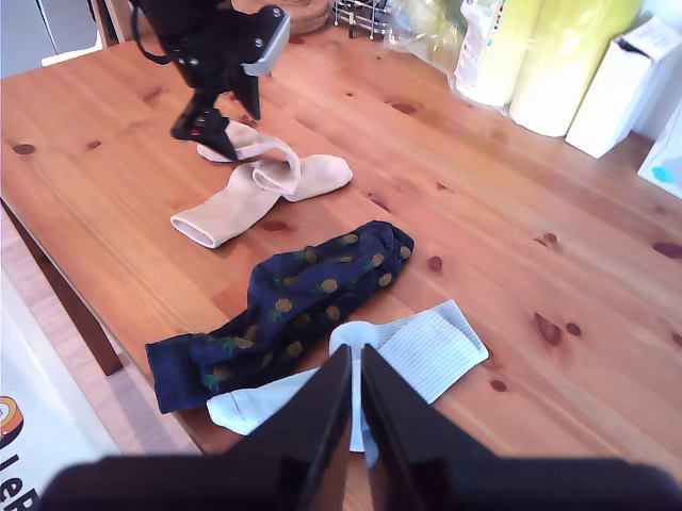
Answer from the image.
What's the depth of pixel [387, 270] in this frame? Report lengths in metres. 0.485 metres.
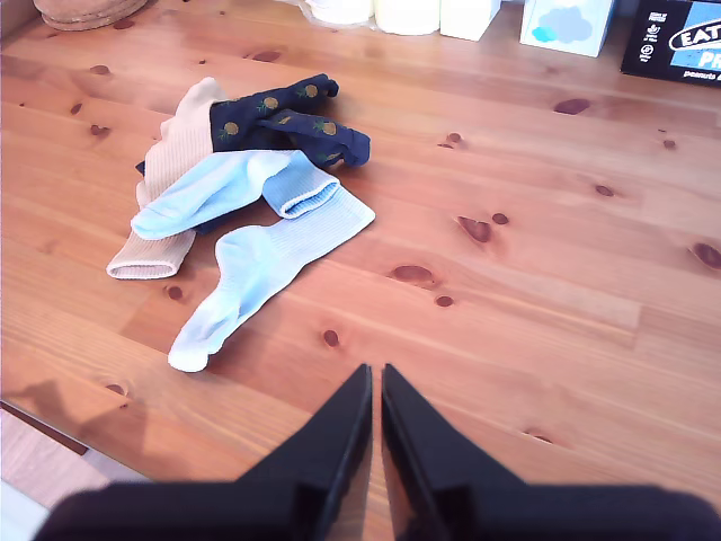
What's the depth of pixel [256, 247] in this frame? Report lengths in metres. 0.474 metres.
